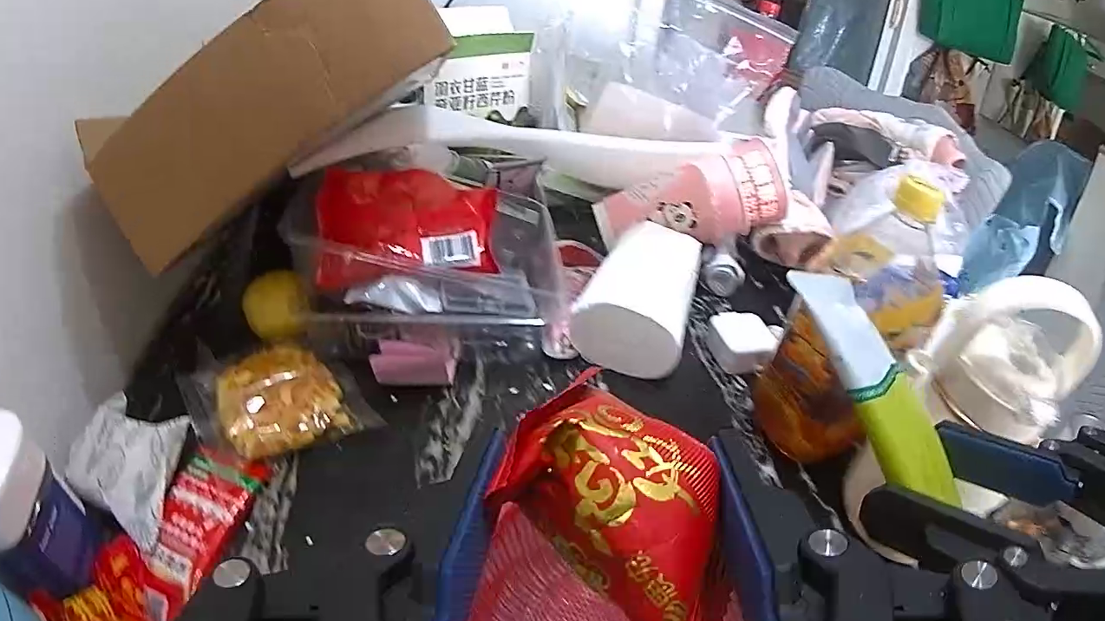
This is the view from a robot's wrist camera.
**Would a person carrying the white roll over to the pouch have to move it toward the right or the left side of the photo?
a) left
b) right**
b)

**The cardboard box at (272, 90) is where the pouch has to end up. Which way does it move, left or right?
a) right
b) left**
b)

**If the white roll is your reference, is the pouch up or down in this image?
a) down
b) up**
a)

